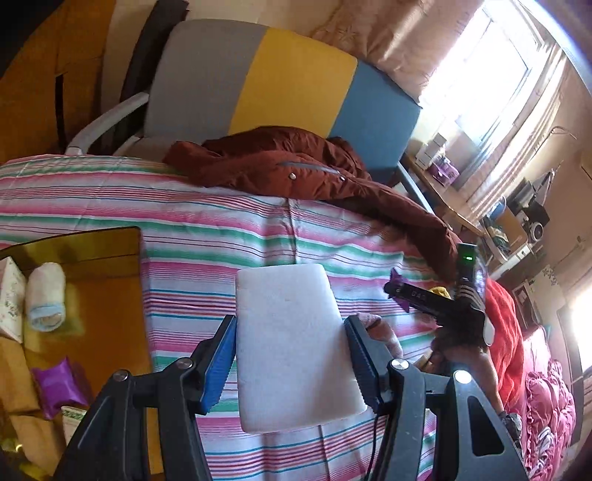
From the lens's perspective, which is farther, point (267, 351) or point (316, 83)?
point (316, 83)

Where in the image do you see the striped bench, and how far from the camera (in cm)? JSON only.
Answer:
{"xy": [207, 221], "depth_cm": 31.7}

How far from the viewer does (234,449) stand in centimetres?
16.1

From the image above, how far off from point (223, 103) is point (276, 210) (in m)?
0.62

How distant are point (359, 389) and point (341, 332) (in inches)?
1.31

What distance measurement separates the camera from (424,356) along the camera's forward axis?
0.893ft

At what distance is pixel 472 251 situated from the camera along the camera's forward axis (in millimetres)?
217

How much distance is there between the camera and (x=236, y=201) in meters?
0.35

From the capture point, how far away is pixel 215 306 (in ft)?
0.81

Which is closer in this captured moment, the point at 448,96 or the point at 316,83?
the point at 316,83

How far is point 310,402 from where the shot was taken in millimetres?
87

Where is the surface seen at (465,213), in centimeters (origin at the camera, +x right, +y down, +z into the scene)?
(103.8, -26.9, 104.0)

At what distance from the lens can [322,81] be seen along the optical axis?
662 millimetres

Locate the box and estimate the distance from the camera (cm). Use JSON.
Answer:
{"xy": [107, 289], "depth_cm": 20.5}

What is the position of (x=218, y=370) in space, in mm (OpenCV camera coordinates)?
(-29, 45, 81)

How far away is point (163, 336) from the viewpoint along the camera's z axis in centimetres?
20.5

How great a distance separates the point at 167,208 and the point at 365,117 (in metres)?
0.84

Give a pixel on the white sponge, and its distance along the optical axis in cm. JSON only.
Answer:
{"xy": [296, 348], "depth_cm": 10.5}

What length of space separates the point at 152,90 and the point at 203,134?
1.014ft

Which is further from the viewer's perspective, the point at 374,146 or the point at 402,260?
the point at 374,146
